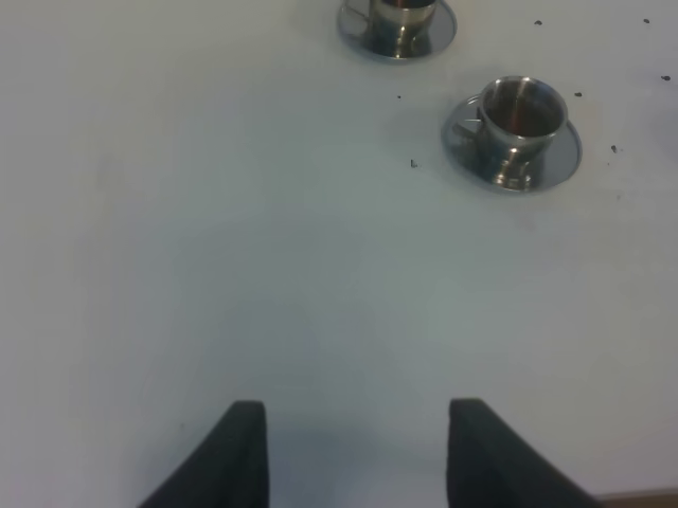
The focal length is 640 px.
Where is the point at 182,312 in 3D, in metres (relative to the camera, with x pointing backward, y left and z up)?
(-0.375, 0.094, -0.032)

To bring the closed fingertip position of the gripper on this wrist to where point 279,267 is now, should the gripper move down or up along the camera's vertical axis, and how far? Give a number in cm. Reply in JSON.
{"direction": "up", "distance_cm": 2.4}

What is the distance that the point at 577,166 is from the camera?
0.439 meters

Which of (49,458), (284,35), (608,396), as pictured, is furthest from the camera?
(284,35)

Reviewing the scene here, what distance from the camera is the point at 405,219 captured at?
16.48 inches

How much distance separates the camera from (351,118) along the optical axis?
1.521 ft

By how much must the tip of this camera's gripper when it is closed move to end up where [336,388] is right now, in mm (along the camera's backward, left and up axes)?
(-232, 8, -42)

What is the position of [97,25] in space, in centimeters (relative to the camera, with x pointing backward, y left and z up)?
(-49.7, 18.9, 17.8)

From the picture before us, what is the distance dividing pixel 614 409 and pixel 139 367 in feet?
0.864

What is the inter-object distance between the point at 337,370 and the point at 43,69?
12.32 inches

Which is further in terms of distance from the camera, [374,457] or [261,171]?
[261,171]

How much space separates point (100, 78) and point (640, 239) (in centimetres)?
39.0

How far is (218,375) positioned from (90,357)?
0.234 feet

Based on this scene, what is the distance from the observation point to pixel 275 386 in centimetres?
35.4

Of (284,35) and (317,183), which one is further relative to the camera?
(284,35)

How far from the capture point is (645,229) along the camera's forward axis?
1.395 ft

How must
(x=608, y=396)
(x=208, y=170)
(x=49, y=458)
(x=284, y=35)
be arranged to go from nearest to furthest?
(x=49, y=458) → (x=608, y=396) → (x=208, y=170) → (x=284, y=35)

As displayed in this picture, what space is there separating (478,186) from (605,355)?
0.445 feet

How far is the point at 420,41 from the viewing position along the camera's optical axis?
0.501m

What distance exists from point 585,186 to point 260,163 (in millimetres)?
222

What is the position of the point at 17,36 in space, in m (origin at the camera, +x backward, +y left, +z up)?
(-0.487, 0.246, 0.167)

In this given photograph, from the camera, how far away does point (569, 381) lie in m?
0.366

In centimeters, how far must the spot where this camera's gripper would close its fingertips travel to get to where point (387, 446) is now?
22.8

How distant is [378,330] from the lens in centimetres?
37.6

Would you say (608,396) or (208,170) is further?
(208,170)

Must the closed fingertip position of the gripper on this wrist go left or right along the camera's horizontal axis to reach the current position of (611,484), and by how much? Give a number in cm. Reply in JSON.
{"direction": "right", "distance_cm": 13.5}

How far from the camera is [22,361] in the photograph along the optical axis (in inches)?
13.94
